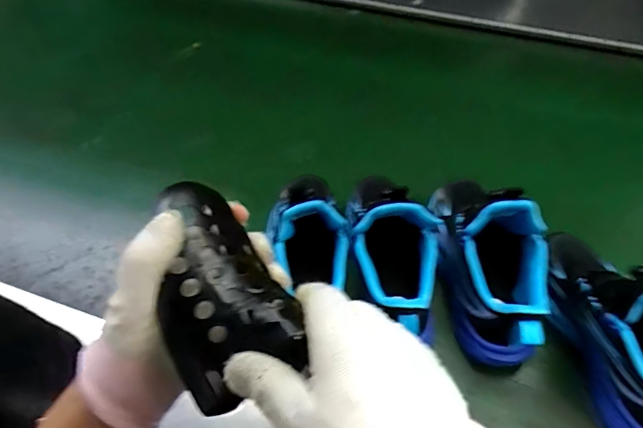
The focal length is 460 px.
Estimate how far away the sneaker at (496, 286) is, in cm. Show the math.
Edges: (474, 181), (509, 369)
True size across the view: about 20.6 cm
Size in the image = sqrt((509 - 474)^2 + (369 - 181)^2) = 191 px
Depth = focal length * true size / size in the image = 460 * 20.6 / 191 = 49.6 cm
